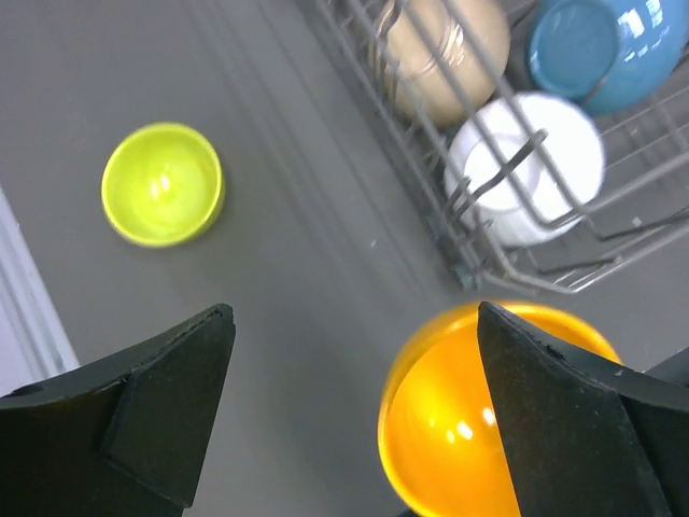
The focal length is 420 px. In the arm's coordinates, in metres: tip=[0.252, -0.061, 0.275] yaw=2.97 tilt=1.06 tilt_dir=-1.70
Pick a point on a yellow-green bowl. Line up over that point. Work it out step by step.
Yellow-green bowl: pixel (163, 184)
Where the gripper would land: (378, 330)
Error right in the image ≈ -0.205 m
Error up in the image ≈ 0.141 m
Image right, in the arm's axes = (cos(yaw), sin(yaw)) = (cos(2.97), sin(2.97)) = (-0.985, 0.171)
Image up, in the arm's axes = (-sin(yaw), cos(yaw)) = (-0.171, -0.985)
Move = error right · image right + error up · image up = -0.205 · (-0.985, 0.171) + 0.141 · (-0.171, -0.985) = (0.178, -0.174) m
Target = tip + move = (0.252, -0.061) + (0.178, -0.174) = (0.430, -0.235) m
Length of the move = √(0.178² + (-0.174)²) = 0.249 m
Lined up to begin with (within 0.02 m)? 0.249 ≥ 0.02, so no
